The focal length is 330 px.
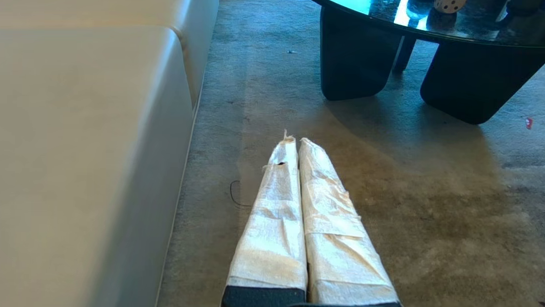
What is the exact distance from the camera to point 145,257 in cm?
46.3

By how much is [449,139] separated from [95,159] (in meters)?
1.075

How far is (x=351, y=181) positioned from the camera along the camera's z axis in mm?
961

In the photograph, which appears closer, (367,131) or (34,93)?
(34,93)

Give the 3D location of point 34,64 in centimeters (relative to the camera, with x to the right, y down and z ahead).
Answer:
(-42.6, -15.8, 56.9)

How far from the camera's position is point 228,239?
2.706ft

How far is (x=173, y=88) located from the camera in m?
0.646

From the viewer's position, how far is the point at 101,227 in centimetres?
35.5

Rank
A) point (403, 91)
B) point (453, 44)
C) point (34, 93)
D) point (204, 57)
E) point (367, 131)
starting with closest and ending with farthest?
point (34, 93)
point (453, 44)
point (204, 57)
point (367, 131)
point (403, 91)

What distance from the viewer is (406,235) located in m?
0.846

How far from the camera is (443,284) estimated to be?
2.490 feet

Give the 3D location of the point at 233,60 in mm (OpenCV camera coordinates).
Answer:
(-171, -399, 1411)

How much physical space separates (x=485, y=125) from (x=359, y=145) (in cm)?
48.0

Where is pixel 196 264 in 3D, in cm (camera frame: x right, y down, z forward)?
(-18.8, 27.2, 77.5)

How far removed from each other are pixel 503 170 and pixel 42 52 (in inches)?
49.01

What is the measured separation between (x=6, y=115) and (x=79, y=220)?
0.803 feet

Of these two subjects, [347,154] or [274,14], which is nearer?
[347,154]

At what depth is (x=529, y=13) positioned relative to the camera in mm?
769

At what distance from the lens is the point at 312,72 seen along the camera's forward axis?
4.469ft

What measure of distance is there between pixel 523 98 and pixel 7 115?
1593mm

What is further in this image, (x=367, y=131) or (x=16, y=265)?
(x=367, y=131)

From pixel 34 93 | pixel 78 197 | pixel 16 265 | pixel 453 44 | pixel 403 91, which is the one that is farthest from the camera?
pixel 403 91

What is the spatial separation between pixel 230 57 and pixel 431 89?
815 mm
